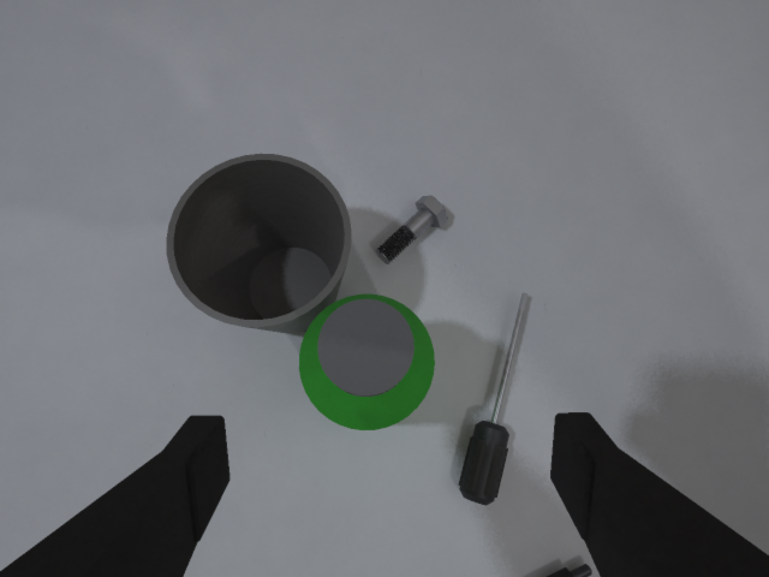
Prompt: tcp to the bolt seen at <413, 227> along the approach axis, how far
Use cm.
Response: 19.2 centimeters

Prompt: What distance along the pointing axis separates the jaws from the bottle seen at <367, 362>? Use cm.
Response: 4.6 centimeters

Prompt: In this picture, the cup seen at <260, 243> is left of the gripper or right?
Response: left

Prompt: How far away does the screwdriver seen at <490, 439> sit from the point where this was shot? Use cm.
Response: 25.7 centimeters

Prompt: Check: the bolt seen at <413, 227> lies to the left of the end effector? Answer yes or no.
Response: no

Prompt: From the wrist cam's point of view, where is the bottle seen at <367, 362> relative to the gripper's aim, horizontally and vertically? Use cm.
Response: left: 0.7 centimeters, up: 0.1 centimeters

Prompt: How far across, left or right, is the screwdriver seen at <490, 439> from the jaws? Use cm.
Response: right: 5.3 centimeters

